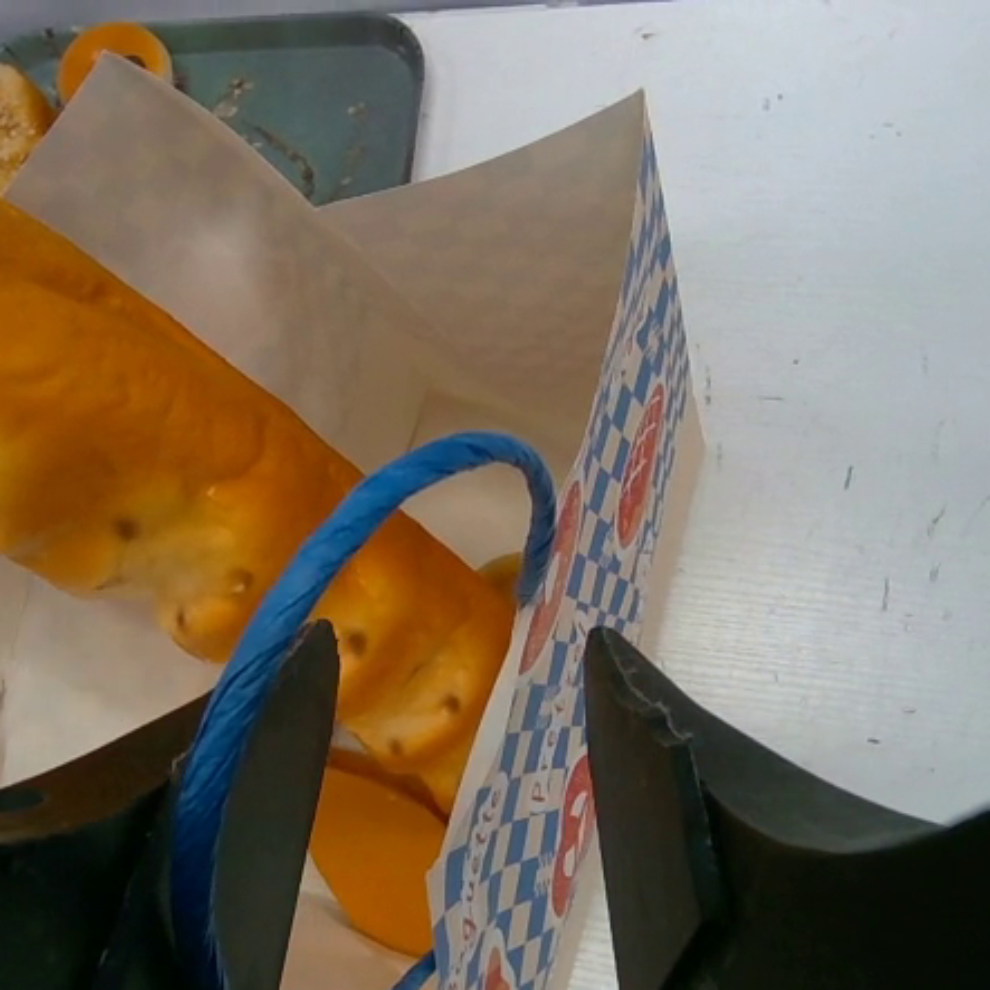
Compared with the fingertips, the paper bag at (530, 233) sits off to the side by 0.6 inches right.
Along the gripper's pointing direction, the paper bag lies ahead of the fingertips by 4.9 inches.
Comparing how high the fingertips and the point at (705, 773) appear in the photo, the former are higher.
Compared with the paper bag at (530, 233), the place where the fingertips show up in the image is lower.
